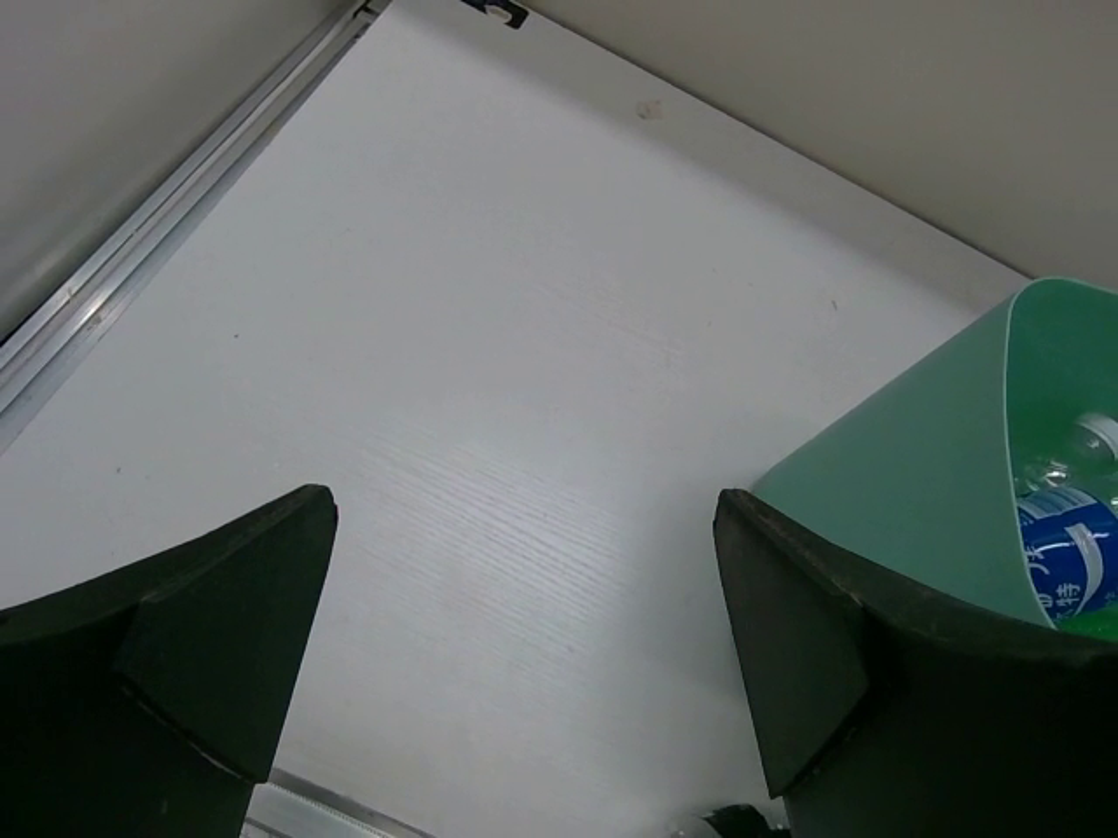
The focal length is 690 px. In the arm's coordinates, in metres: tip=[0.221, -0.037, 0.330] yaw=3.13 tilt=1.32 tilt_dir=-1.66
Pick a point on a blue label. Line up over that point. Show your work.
Blue label: at (1069, 531)
Spot straight below the gripper: (389, 652)
Error right in the picture ≈ 0.300 m
Error up in the picture ≈ 0.043 m
Picture right, in the arm's axes = (cos(yaw), sin(yaw)) = (cos(3.13), sin(3.13)) = (-1.000, 0.012)
Picture up, in the arm's axes = (-sin(yaw), cos(yaw)) = (-0.012, -1.000)
Move = error right × picture right + error up × picture up = 0.300 × (-1.000, 0.012) + 0.043 × (-0.012, -1.000) = (-0.301, -0.039) m
Target = tip + move = (0.221, -0.037) + (-0.301, -0.039) = (-0.080, -0.076) m
Length of the move = √((-0.301)² + (-0.039)²) = 0.304 m
Lined up already (within 0.02 m)? 0.304 ≥ 0.02, so no
